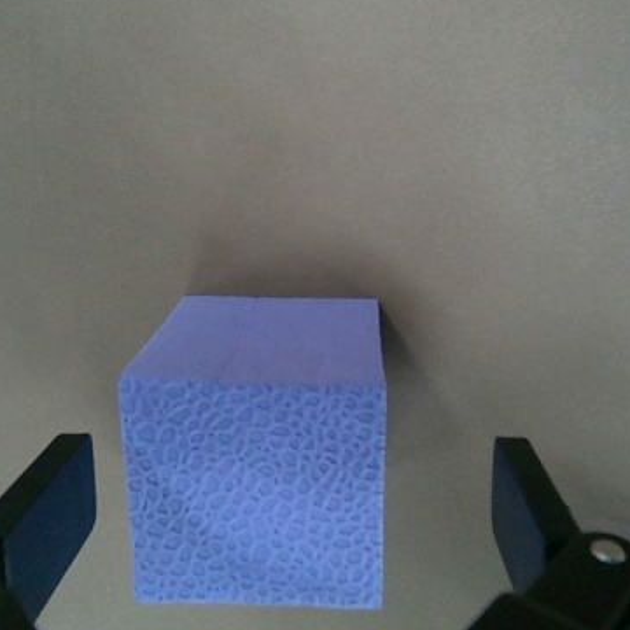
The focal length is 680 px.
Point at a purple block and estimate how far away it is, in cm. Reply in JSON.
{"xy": [254, 396], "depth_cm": 14.1}
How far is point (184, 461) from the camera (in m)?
0.144
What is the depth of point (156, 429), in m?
0.143
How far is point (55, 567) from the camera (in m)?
0.130
